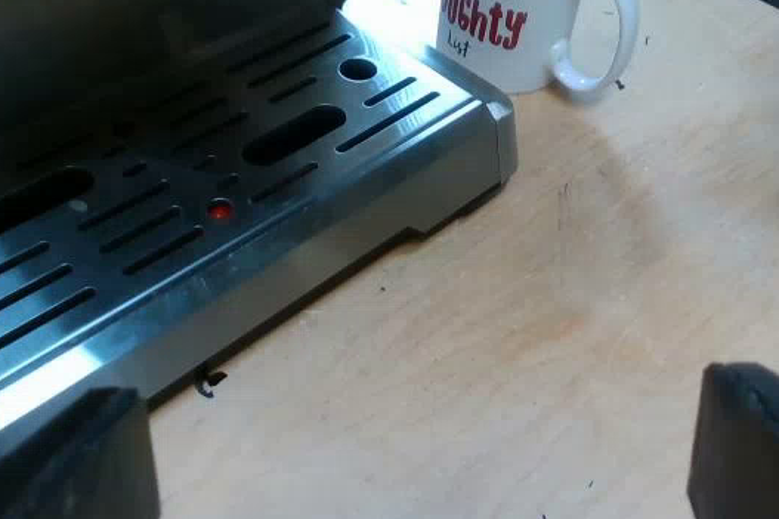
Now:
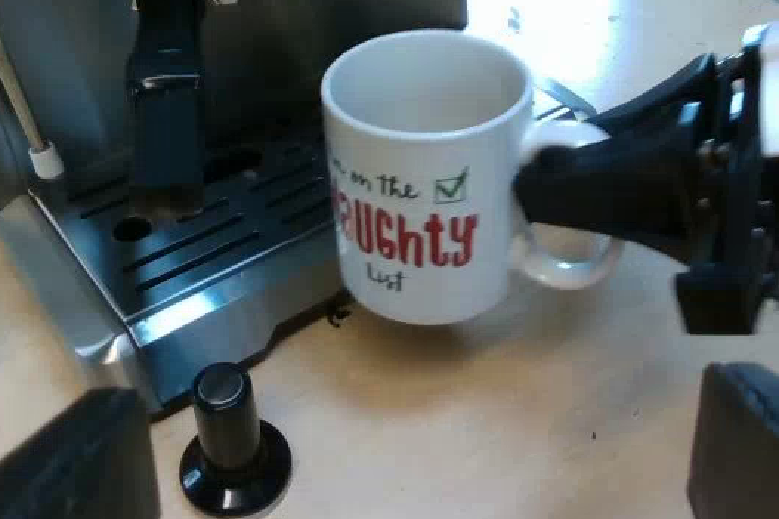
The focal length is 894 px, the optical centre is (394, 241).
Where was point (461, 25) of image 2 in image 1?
[342, 0]
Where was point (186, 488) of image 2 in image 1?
out of view
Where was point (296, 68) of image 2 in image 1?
[135, 59]
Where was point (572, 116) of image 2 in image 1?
[485, 108]
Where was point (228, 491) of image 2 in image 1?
out of view
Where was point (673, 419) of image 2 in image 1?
[633, 486]
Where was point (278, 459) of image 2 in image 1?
out of view
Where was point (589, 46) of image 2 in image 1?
hidden
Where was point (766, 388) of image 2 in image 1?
on the gripper
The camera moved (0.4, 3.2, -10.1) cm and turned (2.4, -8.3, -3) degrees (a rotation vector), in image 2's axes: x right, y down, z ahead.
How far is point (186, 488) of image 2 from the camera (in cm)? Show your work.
In image 1: out of view, so can't triangulate
Estimated depth: about 39.9 cm
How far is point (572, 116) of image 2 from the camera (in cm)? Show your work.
In image 1: (485, 108)
Lens distortion: small
Without the rotation = (485, 108) rotated by (-2.4, 8.3, 3) degrees = (624, 152)
Shift in x = 624 - 572 = 52 px
Pixels from centre = 624 - 394 = 230 px
Depth = (focal length * move right - pixels from centre * move ahead) / shift = (894 * 0.4 - 230 * (-10.1)) / 52 = (357.6 - (-2323)) / 52 = 2680.6 / 52 = 51.5 cm
